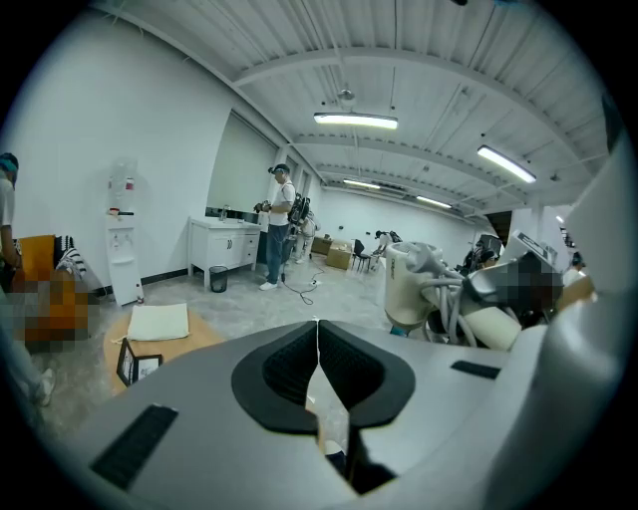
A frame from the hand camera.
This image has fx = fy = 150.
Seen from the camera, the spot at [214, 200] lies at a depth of 190 centimetres.
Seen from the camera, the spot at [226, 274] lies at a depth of 159 centimetres.
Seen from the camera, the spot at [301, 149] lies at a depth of 325 centimetres.
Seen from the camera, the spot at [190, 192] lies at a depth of 140 centimetres.
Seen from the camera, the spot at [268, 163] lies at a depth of 273 centimetres.
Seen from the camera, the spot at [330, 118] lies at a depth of 159 centimetres.
